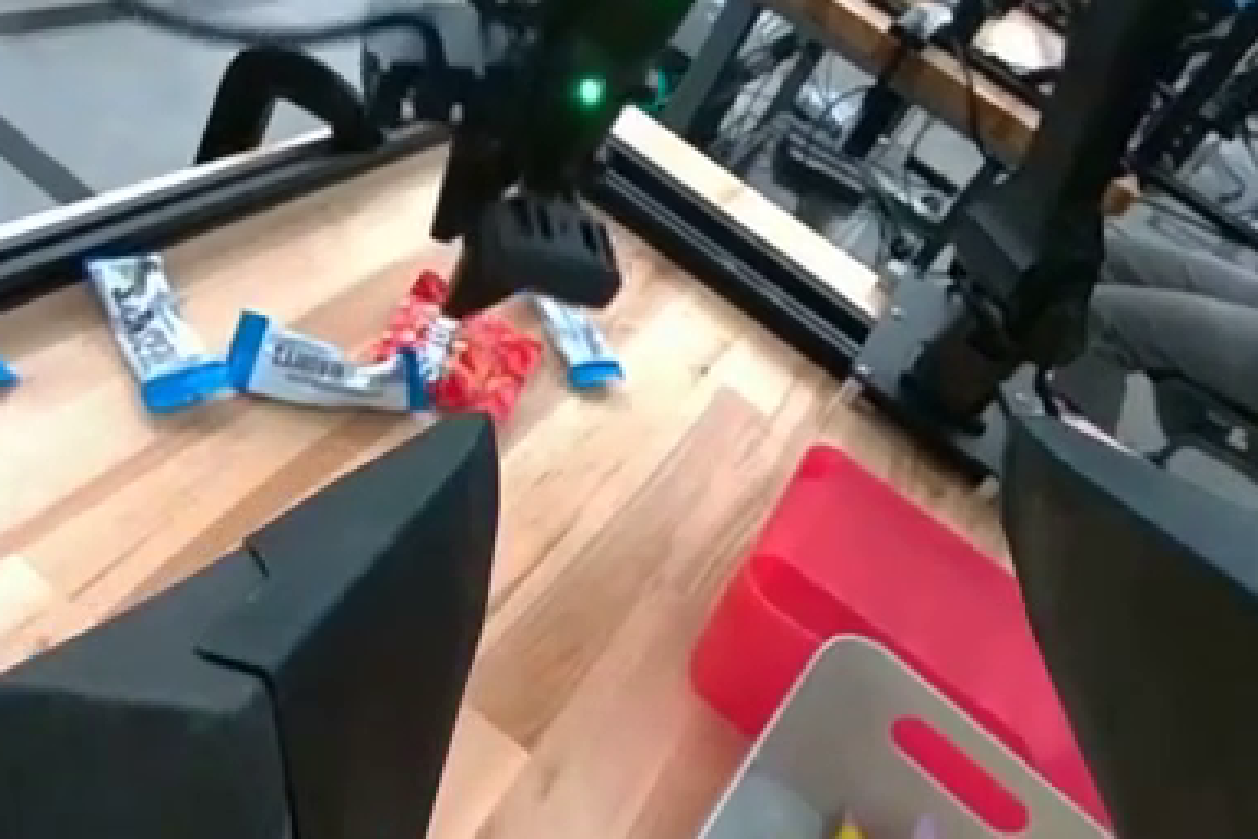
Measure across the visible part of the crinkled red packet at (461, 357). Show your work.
True size ≈ 7.7 cm
Edge pixels: (393, 311), (518, 395)
Size in the image = √((518 − 393)² + (395 − 311)²) = 151 px
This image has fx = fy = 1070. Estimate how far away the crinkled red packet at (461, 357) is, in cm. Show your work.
Distance = focal length × true size ÷ size in the image = 1070 × 7.7 ÷ 151 = 54.6 cm
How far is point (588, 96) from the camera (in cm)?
42.6
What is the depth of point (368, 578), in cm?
7.0
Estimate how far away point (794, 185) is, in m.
2.71
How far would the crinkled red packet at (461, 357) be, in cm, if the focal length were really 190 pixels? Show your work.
Distance = focal length × true size ÷ size in the image = 190 × 7.7 ÷ 151 = 9.7 cm
